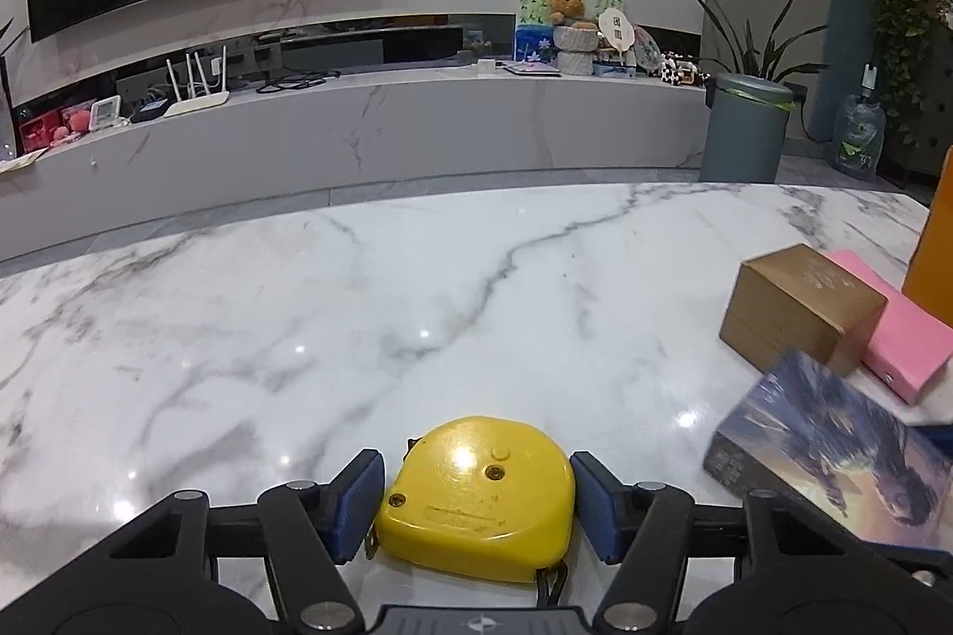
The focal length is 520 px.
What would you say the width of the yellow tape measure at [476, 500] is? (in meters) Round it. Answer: 0.05 meters
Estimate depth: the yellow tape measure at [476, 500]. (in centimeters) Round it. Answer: 13 centimeters
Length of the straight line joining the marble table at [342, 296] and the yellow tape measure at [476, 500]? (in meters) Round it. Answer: 0.15 meters
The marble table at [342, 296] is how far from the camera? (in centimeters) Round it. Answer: 25 centimeters
